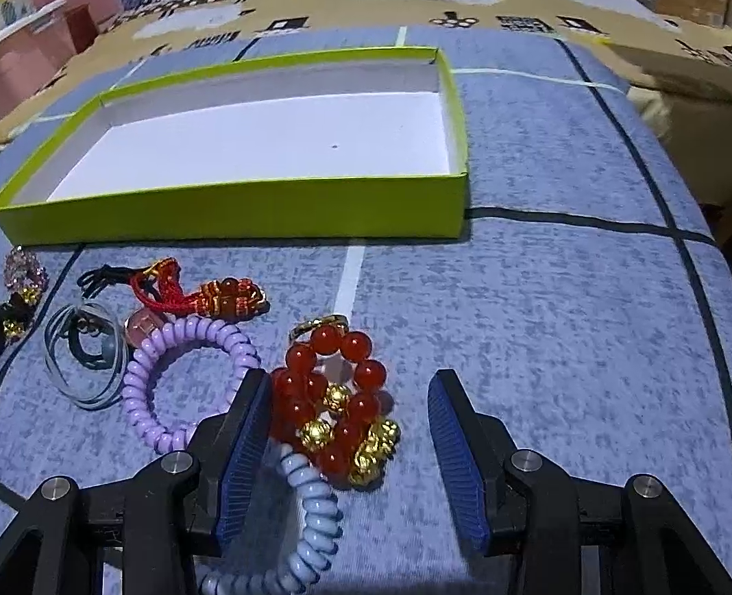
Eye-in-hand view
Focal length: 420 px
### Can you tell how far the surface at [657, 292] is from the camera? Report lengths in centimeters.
It's about 14.8 centimeters away.

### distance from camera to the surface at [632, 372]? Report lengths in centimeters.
I'd say 12.9 centimeters.

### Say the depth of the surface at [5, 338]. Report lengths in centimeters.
15.6 centimeters from the camera.

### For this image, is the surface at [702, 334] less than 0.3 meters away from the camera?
yes

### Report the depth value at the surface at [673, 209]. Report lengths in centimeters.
About 17.6 centimeters from the camera.

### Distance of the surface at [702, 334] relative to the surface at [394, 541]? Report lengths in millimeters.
Roughly 143 millimeters.

